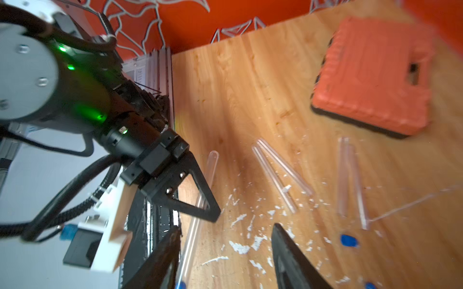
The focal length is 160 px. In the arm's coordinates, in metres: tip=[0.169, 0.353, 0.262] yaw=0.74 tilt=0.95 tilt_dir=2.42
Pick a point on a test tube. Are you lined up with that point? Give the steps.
Test tube: at (266, 166)
Spot straight below the gripper: (246, 232)
Offset right in the picture ≈ 0.049 m
Offset up in the picture ≈ 0.120 m
Picture right, in the arm's axes = (cos(yaw), sin(yaw)) = (cos(0.74), sin(0.74)) = (0.738, 0.674)
Picture up, in the arm's axes = (-sin(yaw), cos(yaw)) = (-0.674, 0.738)
Move = offset right × picture right + offset up × picture up = 0.049 × (0.738, 0.674) + 0.120 × (-0.674, 0.738) = (-0.045, 0.122) m
Goal = tip + move = (0.169, 0.353) + (-0.045, 0.122) = (0.124, 0.475) m
Length of the move = √((-0.045)² + 0.122²) = 0.130 m
Lined up (within 0.02 m)? 0.130 ≥ 0.02, so no
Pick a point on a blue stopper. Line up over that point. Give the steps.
Blue stopper: at (348, 240)
Spot straight below the gripper: (246, 232)
Offset right in the picture ≈ 0.172 m
Offset up in the picture ≈ -0.010 m
Picture right, in the arm's axes = (cos(yaw), sin(yaw)) = (cos(0.74), sin(0.74)) = (0.738, 0.674)
Picture up, in the arm's axes = (-sin(yaw), cos(yaw)) = (-0.674, 0.738)
Move = offset right × picture right + offset up × picture up = 0.172 × (0.738, 0.674) + (-0.010) × (-0.674, 0.738) = (0.134, 0.109) m
Goal = tip + move = (0.169, 0.353) + (0.134, 0.109) = (0.303, 0.462) m
Length of the move = √(0.134² + 0.109²) = 0.173 m
Lined up to begin with (within 0.02 m)? 0.173 ≥ 0.02, so no
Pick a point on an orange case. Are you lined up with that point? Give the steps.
Orange case: at (365, 92)
Spot straight below the gripper: (246, 232)
Offset right in the picture ≈ 0.256 m
Offset up in the picture ≈ 0.234 m
Picture right, in the arm's axes = (cos(yaw), sin(yaw)) = (cos(0.74), sin(0.74)) = (0.738, 0.674)
Picture up, in the arm's axes = (-sin(yaw), cos(yaw)) = (-0.674, 0.738)
Move = offset right × picture right + offset up × picture up = 0.256 × (0.738, 0.674) + 0.234 × (-0.674, 0.738) = (0.031, 0.345) m
Goal = tip + move = (0.169, 0.353) + (0.031, 0.345) = (0.200, 0.698) m
Length of the move = √(0.031² + 0.345²) = 0.346 m
Lined up (within 0.02 m)? 0.346 ≥ 0.02, so no
